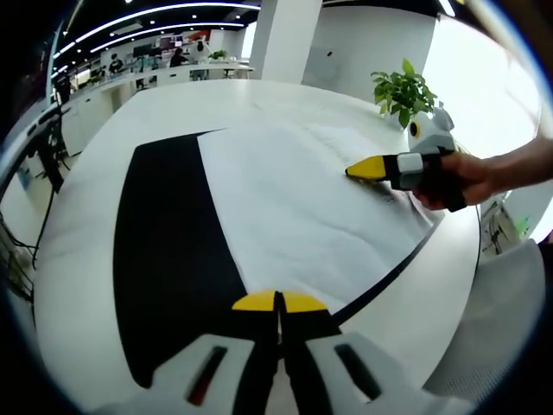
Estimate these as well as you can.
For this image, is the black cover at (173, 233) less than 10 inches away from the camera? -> Yes.
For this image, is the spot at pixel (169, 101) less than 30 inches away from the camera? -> Yes.
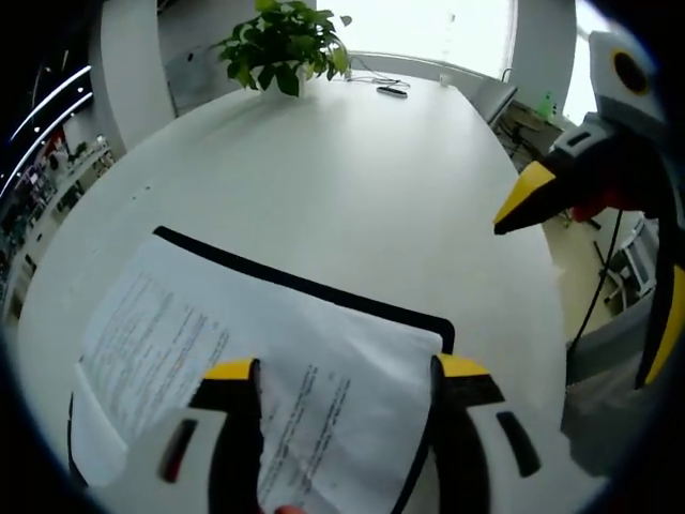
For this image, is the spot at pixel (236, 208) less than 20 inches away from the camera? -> Yes.
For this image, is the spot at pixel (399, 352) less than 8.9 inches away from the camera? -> Yes.
